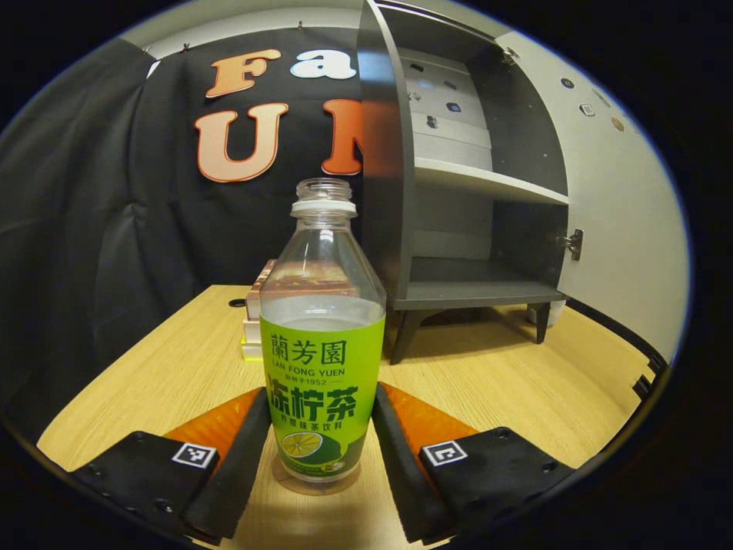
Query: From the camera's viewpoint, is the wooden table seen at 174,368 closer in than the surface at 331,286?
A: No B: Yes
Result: A
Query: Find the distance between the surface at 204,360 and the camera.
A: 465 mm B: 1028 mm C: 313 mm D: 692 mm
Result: C
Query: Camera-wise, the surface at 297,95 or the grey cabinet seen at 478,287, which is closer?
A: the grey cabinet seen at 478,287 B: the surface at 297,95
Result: A
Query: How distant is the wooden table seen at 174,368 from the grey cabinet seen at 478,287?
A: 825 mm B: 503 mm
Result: B
